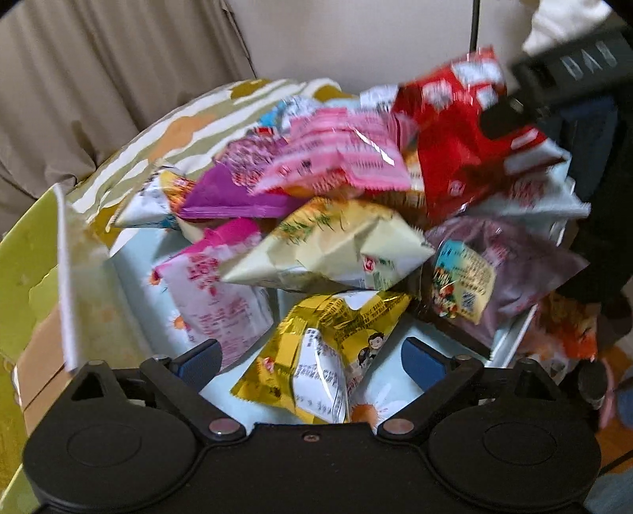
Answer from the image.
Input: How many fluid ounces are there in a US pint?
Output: There are 16 US fluid ounces in a US pint.
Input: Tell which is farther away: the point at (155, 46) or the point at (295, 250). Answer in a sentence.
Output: Comparing the point at (295, 250) and the point at (155, 46), the more distant object is the point at (155, 46).
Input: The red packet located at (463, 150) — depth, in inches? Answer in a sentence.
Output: In this image, the depth of the red packet located at (463, 150) is roughly 6.8 in.
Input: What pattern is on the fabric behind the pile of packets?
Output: Wavy green and white stripes with orange patches
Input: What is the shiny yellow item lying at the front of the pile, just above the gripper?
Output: A snack packet
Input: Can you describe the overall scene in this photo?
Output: A heap of colourful snack packets sits in a light blue container, with a yellow-green box to the left. A black gripper reaches in from the bottom of the view, and patterned fabric and a beige curtain are behind the pile.
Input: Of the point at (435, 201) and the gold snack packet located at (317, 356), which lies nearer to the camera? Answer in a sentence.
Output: Out of the point at (435, 201) and the gold snack packet located at (317, 356), closest to the camera is the gold snack packet located at (317, 356).
